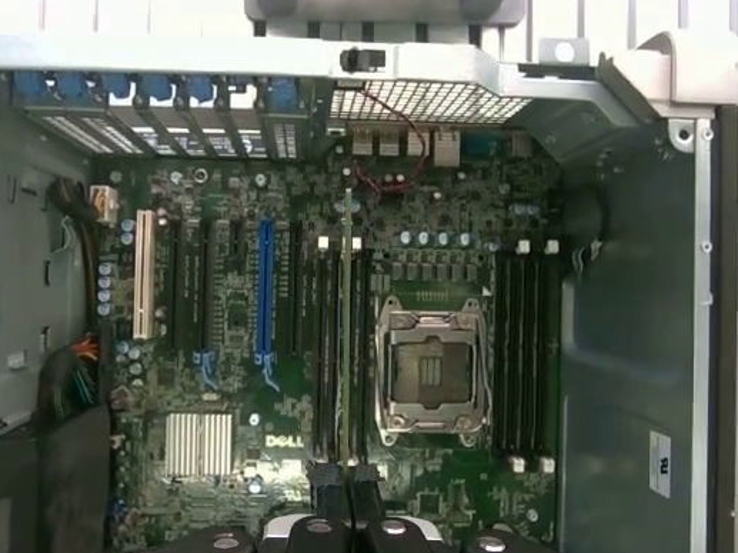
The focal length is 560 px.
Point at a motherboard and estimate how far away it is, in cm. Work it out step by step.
Location: (303, 315)
Opposite edges: (115, 350), (557, 333)
Size in pixels = √((557 − 115)² + (350 − 333)²) = 442 px
Actual size ≈ 30.7 cm
Depth = focal length × actual size / size in pixels = 560 × 30.7 / 442 = 38.9 cm
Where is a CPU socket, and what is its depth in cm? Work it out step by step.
Location: (433, 372)
Opposite edges: (432, 312), (432, 432)
Size in pixels = 432 − 312 = 120 px
Actual size ≈ 8.3 cm
Depth = focal length × actual size / size in pixels = 560 × 8.3 / 120 = 38.7 cm
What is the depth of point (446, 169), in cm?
39.6
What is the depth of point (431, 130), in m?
0.37
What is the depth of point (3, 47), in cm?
23.9
